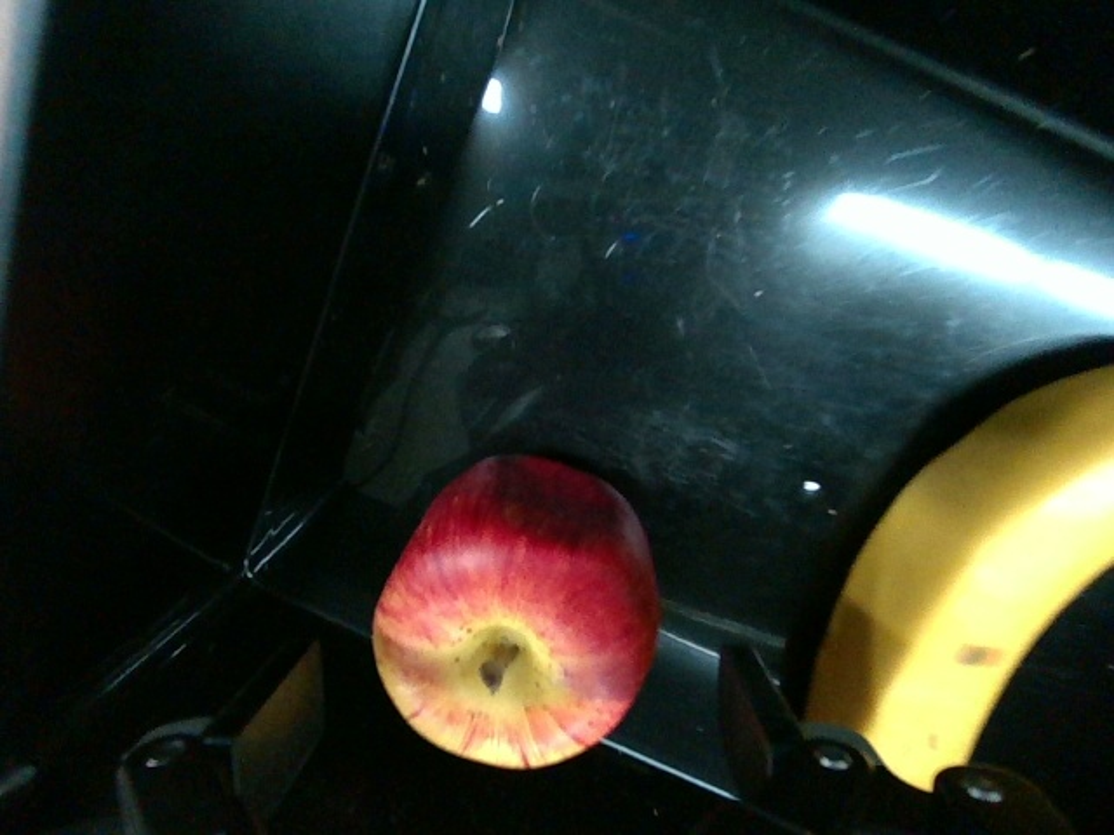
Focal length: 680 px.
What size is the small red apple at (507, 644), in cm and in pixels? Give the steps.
Actual span ≈ 7.5 cm
Opposite edges: (454, 752), (591, 478)
Apparent span = √((591 − 454)² + (752 − 478)²) = 306 px
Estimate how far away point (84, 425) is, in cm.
12.3
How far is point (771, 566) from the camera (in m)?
0.203
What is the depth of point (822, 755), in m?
0.105
